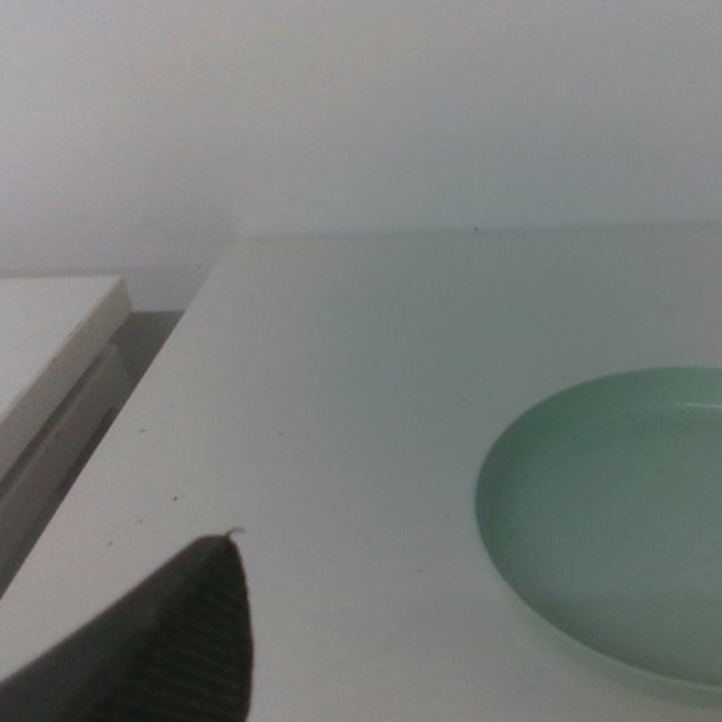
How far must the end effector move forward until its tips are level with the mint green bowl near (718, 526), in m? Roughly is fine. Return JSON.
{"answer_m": 0.22}

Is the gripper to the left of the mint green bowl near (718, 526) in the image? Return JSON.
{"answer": true}

